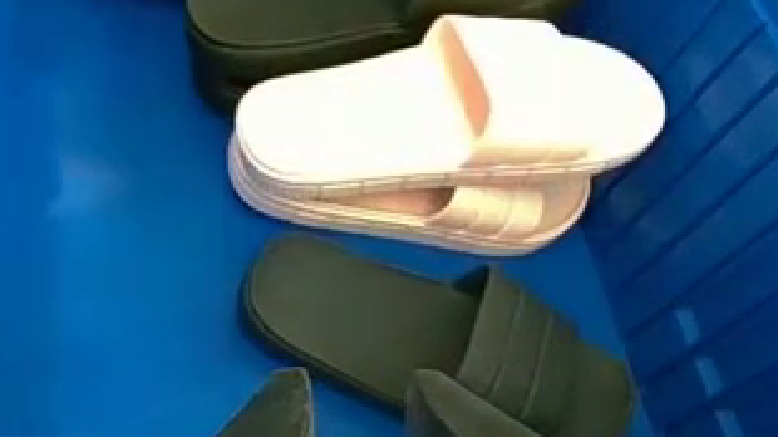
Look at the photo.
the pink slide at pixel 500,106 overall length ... 251 millimetres
